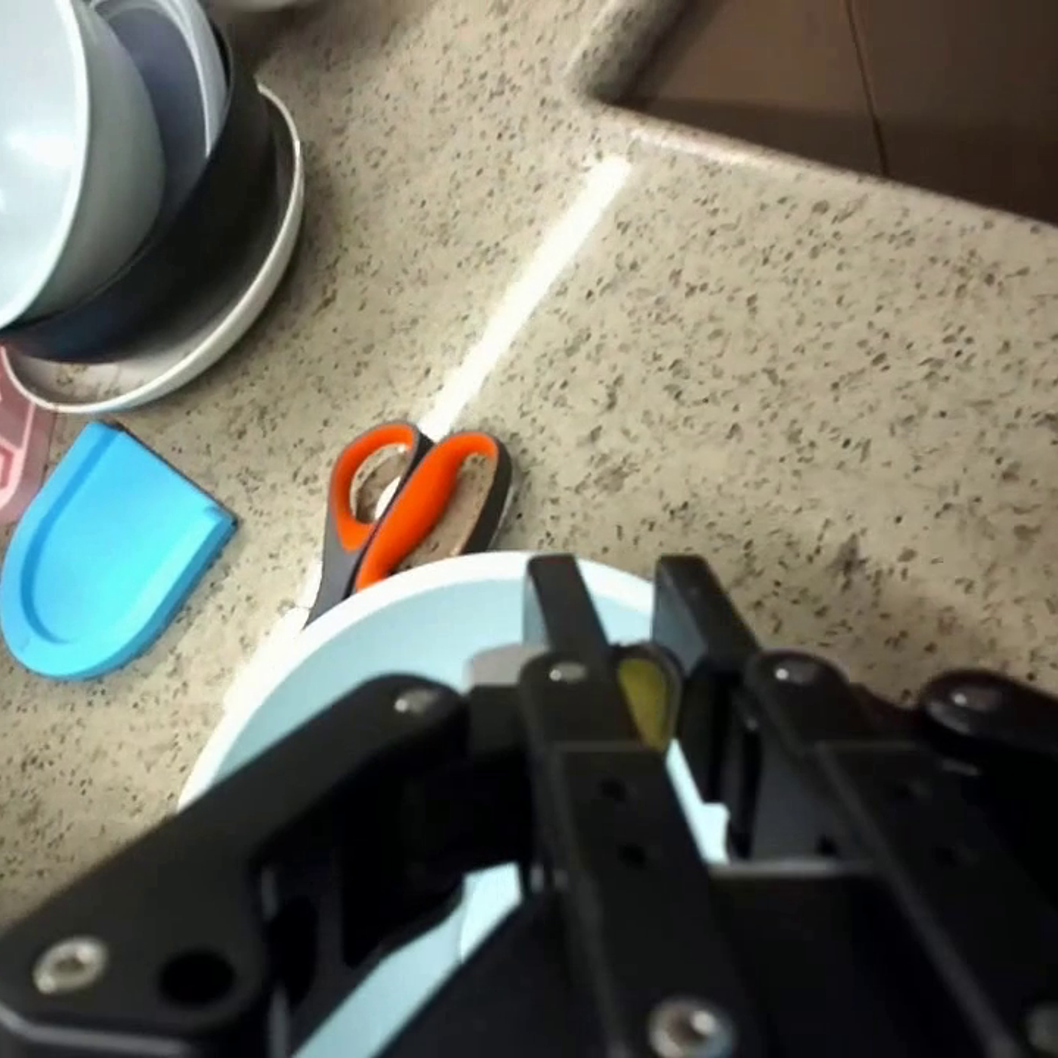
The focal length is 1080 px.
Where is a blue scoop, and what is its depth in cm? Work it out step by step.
Location: (122, 531)
Edges: (24, 665), (170, 465)
Size in the image = sqrt((170 - 24)^2 + (665 - 465)^2) = 248 px
Real size ≈ 10.4 cm
Depth = focal length * real size / size in the image = 1080 * 10.4 / 248 = 45.3 cm
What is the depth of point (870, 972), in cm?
8.5
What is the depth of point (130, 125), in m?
0.418
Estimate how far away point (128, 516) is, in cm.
46.8
